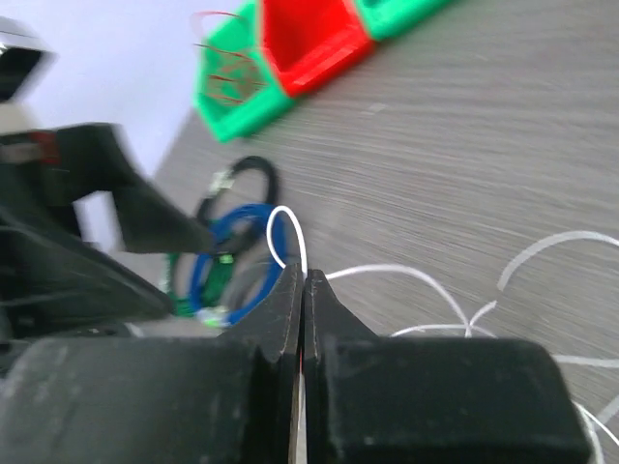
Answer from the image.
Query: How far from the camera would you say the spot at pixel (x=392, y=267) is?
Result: 321 millimetres
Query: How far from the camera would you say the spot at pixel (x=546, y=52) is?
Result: 310 millimetres
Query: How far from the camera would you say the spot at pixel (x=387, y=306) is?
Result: 309 millimetres
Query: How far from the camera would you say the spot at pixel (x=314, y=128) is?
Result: 459 millimetres
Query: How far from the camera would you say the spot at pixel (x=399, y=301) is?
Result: 304 millimetres
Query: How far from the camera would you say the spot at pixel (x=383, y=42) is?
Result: 442 millimetres
